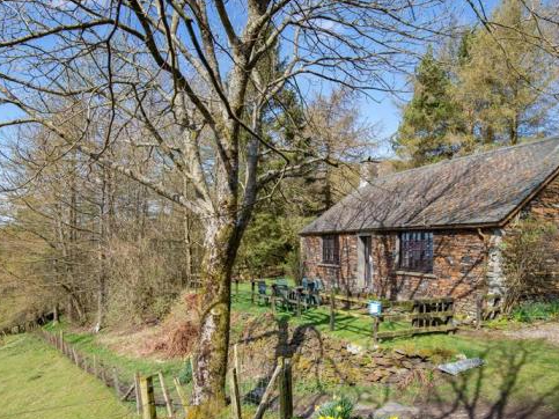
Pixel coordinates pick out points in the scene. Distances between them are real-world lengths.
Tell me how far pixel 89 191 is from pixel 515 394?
21.2 metres

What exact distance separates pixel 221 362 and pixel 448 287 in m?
8.76

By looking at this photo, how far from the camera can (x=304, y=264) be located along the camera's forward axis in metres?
23.0

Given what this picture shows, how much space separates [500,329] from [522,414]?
17.0 ft

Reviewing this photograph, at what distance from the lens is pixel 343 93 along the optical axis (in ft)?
27.2

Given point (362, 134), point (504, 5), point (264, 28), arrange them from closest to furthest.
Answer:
point (264, 28), point (362, 134), point (504, 5)

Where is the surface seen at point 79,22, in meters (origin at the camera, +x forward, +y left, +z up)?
(4.63, 2.22, 2.08)

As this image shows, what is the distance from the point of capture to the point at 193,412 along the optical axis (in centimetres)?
748

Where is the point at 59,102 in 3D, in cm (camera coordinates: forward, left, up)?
(1112, 591, 287)

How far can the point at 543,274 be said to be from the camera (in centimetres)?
1215

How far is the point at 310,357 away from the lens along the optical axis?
10.7m

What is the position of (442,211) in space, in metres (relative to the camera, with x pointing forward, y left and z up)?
(14.14, -6.03, -0.07)

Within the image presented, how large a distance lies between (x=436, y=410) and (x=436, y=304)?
517 cm

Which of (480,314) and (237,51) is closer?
(237,51)

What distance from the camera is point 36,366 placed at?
18.2 meters

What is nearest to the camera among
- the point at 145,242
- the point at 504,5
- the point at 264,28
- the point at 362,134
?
the point at 264,28

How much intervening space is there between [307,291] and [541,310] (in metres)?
7.45

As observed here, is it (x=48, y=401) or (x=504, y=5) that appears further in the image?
(x=504, y=5)

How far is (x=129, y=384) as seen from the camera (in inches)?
485

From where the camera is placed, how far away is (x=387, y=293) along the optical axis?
16.1 m

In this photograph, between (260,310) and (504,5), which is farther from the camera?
(504,5)

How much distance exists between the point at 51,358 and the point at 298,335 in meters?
13.5

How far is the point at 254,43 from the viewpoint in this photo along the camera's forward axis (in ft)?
22.9
